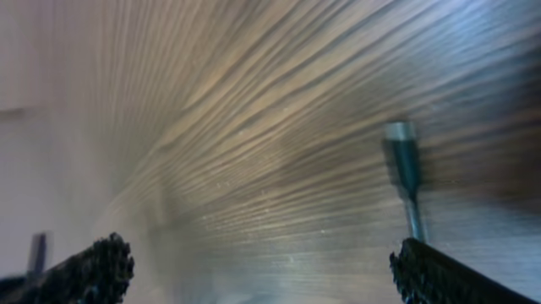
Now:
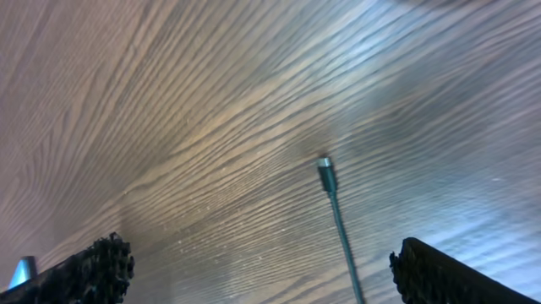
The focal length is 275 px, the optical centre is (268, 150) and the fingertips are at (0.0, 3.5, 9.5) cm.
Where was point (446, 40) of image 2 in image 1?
out of view
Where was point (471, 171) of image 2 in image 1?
out of view
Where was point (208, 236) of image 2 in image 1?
[231, 218]
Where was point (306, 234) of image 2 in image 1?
[358, 245]
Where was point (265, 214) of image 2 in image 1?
[298, 205]
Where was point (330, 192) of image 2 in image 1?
[405, 190]
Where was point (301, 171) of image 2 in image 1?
[354, 144]
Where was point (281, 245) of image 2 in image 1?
[321, 251]
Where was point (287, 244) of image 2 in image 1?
[329, 252]
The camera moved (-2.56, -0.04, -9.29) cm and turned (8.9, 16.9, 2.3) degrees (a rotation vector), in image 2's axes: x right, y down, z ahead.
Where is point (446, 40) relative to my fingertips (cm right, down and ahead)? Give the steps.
In image 1: out of view, so can't triangulate
Estimated depth: about 16.4 cm
Right of the camera: about 10.8 cm
Down from the camera: about -6.7 cm
Offset = (right, down, depth) - fingertips = (10.8, -6.7, 16.4) - (0.0, 3.5, 9.5) = (10.8, -10.2, 6.9) cm
If I closed now, would that point be between the fingertips? no
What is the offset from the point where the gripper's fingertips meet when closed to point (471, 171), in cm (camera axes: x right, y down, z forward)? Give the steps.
In image 1: out of view, so can't triangulate
Estimated depth: about 17.6 cm
Right of the camera: about 13.2 cm
Down from the camera: about 1.4 cm
Offset = (right, down, depth) - fingertips = (13.2, 1.4, 17.6) - (0.0, 3.5, 9.5) = (13.2, -2.1, 8.1) cm
If I closed now, would that point be between the fingertips? no
